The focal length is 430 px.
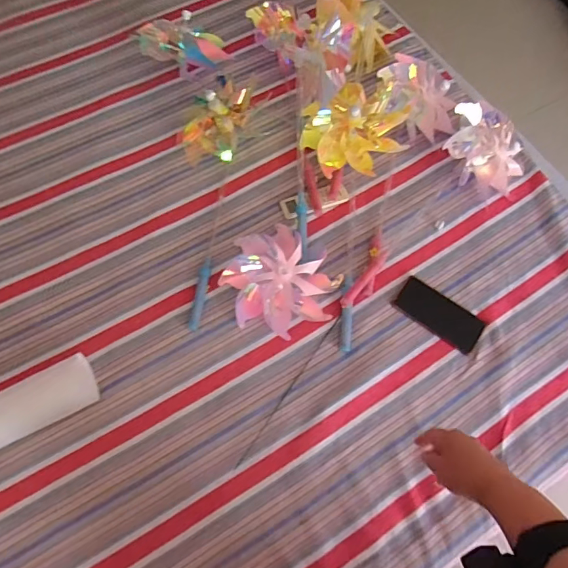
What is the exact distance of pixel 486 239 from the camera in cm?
86.2

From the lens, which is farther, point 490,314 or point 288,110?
point 288,110

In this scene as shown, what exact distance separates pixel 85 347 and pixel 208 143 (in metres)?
0.451

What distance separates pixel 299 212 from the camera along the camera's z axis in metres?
0.838

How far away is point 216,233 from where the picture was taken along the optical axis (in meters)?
0.827

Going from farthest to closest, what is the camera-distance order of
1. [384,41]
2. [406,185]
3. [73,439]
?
[384,41]
[406,185]
[73,439]

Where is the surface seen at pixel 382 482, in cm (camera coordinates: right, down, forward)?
(15.7, 31.8, 69.4)

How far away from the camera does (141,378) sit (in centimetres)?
73.9

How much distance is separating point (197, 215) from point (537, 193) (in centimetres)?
69.3

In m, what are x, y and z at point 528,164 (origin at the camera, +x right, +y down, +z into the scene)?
(0.518, -0.254, 0.919)

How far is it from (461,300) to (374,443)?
0.317 m

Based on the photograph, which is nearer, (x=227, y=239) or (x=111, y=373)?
(x=111, y=373)

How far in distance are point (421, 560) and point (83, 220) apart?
33.27 inches

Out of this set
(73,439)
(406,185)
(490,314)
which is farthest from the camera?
(406,185)

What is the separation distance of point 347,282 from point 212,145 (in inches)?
15.01

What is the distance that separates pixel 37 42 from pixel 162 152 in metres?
0.453

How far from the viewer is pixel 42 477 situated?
0.681 meters

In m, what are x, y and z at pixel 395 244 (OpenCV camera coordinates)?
(0.219, -0.078, 0.848)

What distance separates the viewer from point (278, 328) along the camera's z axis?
2.539ft

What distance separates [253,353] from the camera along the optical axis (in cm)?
76.6

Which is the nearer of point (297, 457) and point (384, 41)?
point (297, 457)

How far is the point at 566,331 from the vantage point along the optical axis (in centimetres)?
80.2

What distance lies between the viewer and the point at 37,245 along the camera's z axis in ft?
2.745
